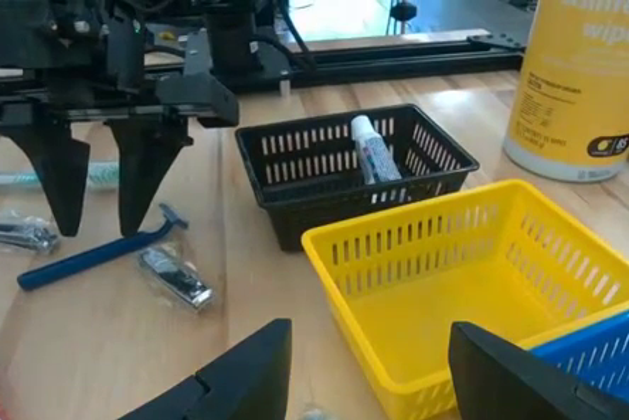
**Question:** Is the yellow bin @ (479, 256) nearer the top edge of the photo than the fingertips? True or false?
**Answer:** True.

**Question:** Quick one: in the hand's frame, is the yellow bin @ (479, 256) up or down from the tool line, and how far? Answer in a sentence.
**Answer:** Shift 5.4 centimeters down.

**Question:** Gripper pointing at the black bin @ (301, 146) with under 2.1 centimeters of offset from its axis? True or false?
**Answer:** false

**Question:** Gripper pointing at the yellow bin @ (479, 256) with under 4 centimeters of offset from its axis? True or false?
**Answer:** false

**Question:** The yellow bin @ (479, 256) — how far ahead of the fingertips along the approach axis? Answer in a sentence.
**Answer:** It's 20.1 centimeters.

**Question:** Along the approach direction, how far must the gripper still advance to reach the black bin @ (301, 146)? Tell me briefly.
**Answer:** Around 28.3 centimeters to go.

